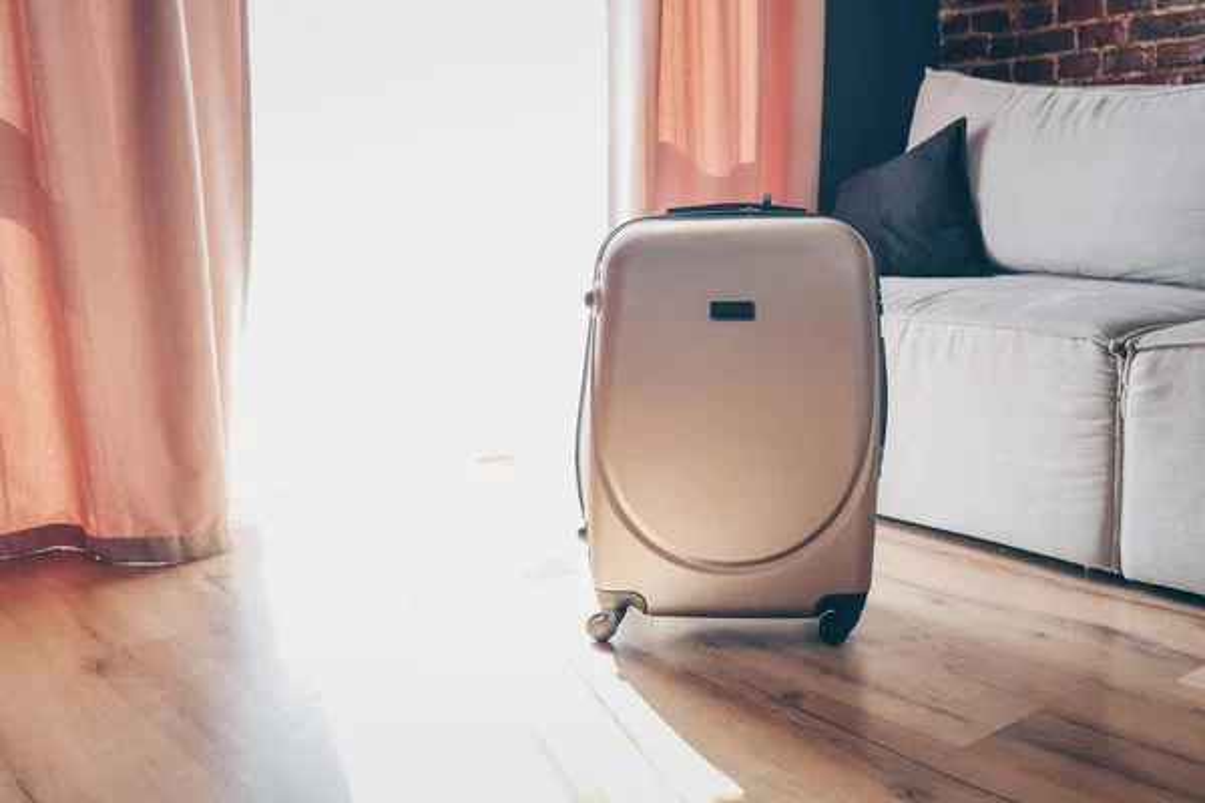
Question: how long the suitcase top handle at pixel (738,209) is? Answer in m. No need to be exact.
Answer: 0.2 metres

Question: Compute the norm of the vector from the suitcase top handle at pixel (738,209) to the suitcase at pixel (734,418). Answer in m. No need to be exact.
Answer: 0.3 metres

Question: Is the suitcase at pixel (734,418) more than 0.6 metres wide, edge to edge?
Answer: Nope

